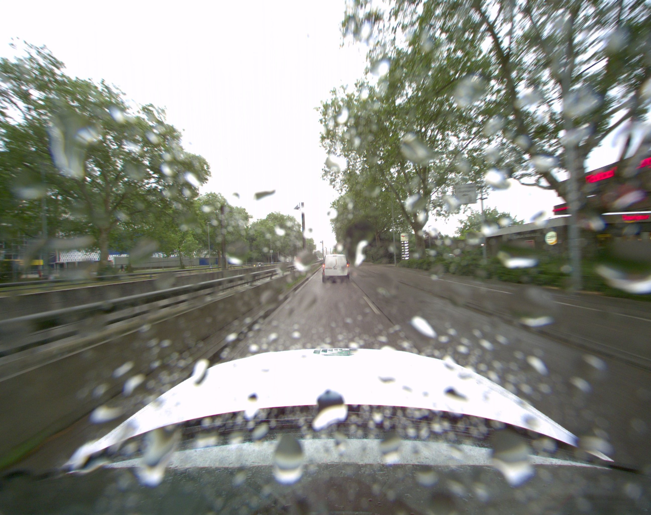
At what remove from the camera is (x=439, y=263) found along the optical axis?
1957 cm

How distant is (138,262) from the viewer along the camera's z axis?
62.3 metres

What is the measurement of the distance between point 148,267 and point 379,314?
77.5 m

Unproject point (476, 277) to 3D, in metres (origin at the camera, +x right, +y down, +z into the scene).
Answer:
(8.45, 1.21, 14.08)

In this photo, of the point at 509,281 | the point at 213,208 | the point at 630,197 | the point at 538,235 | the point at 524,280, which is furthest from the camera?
the point at 213,208

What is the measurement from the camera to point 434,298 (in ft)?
29.6

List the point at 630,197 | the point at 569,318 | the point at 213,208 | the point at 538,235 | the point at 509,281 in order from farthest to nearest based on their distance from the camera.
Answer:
the point at 213,208 > the point at 538,235 > the point at 630,197 > the point at 509,281 > the point at 569,318

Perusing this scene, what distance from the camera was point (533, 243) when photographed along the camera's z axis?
26424mm

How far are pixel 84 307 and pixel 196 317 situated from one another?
9627 millimetres

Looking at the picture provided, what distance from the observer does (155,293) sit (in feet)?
45.4

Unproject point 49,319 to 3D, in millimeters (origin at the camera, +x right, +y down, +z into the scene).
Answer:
(-9929, 2224, 8626)

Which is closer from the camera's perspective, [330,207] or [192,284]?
[192,284]

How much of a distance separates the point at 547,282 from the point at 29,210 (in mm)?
49548

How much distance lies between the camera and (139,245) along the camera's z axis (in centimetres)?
5202

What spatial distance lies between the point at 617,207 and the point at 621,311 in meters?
25.9

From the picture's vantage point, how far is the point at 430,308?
24.0 ft

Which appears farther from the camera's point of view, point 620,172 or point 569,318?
point 620,172

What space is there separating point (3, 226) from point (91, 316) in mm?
24864

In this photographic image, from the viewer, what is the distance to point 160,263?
230ft

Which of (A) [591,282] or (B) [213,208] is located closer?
(A) [591,282]

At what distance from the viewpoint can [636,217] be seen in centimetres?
2199

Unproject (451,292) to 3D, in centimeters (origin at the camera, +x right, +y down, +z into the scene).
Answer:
(464, 139, 932)

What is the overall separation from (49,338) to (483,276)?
62.4ft
